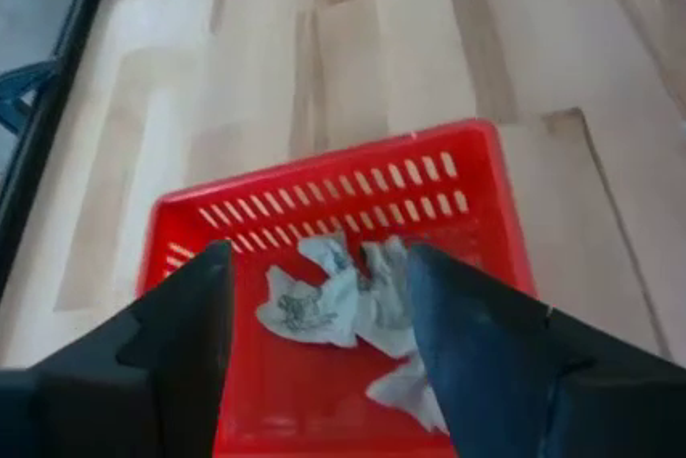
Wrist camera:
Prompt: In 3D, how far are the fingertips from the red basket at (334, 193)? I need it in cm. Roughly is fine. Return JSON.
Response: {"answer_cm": 12}

